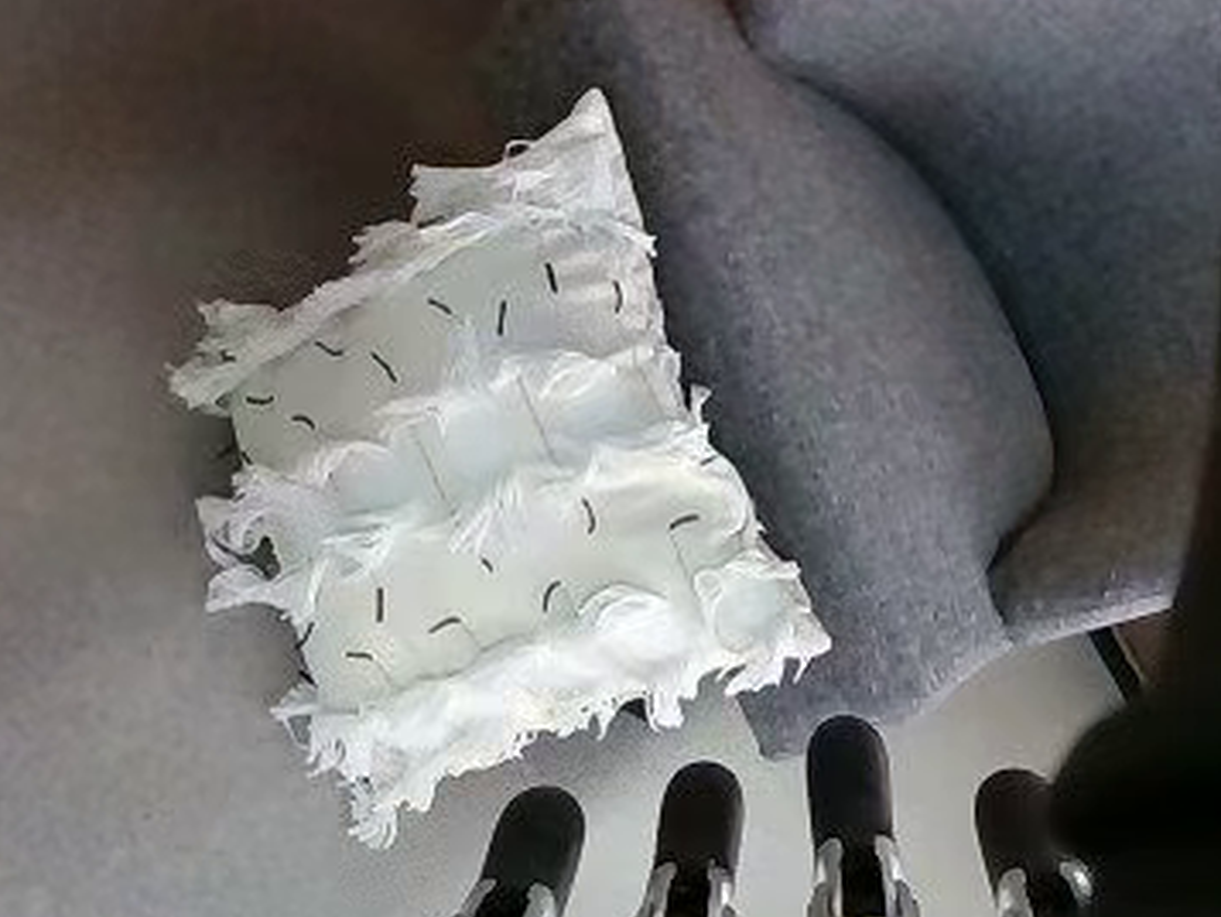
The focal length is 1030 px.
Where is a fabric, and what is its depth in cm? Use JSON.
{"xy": [490, 514], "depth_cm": 64.3}
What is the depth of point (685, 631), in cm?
65.7
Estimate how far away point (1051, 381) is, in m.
1.154
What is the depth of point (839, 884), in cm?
11.8
